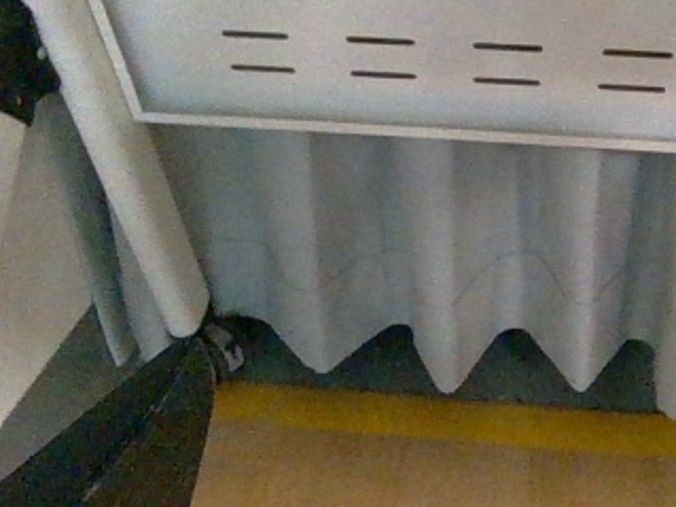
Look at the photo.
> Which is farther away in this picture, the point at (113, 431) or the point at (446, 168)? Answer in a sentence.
Depth comparison of the point at (113, 431) and the point at (446, 168): the farther is the point at (446, 168).
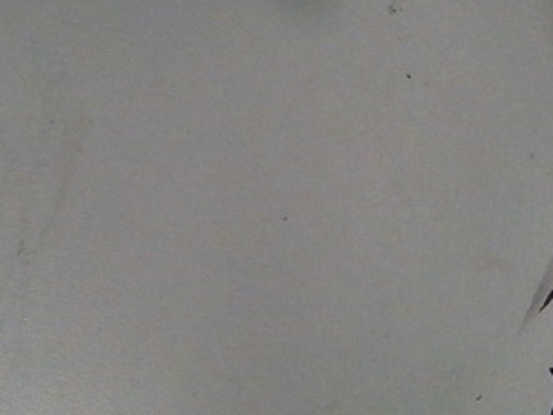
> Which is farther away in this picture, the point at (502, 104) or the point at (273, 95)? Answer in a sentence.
Depth comparison of the point at (502, 104) and the point at (273, 95): the farther is the point at (502, 104).
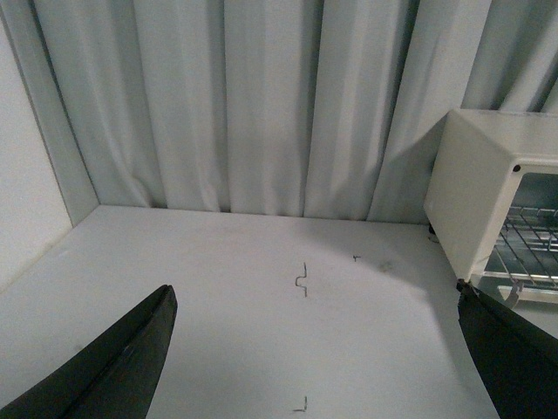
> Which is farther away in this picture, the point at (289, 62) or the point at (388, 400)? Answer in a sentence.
Depth comparison of the point at (289, 62) and the point at (388, 400): the farther is the point at (289, 62).
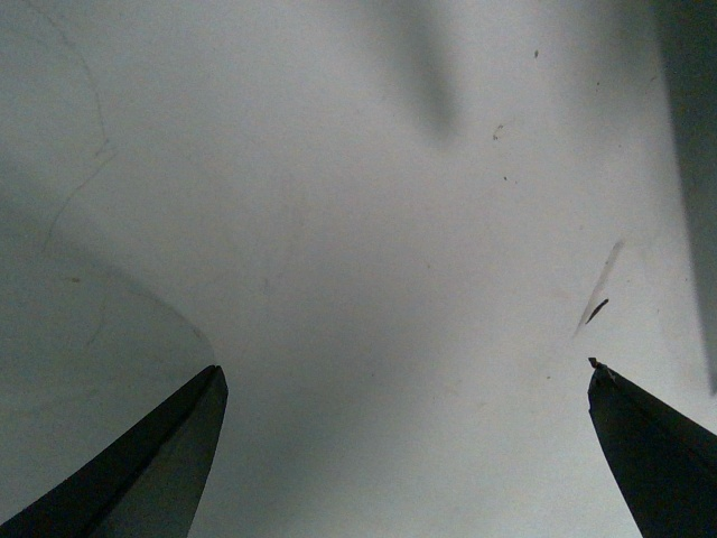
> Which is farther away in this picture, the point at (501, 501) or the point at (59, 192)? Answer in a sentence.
Depth comparison of the point at (501, 501) and the point at (59, 192): the farther is the point at (501, 501).
